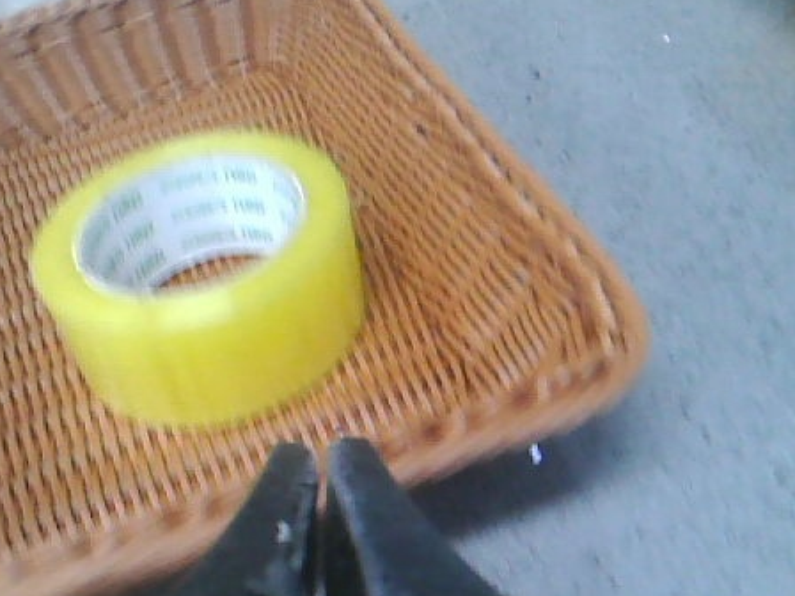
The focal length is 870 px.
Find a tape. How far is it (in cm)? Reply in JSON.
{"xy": [212, 352], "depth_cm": 26.6}
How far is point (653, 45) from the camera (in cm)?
44.7
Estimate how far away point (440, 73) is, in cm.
33.3
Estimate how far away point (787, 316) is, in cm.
30.8
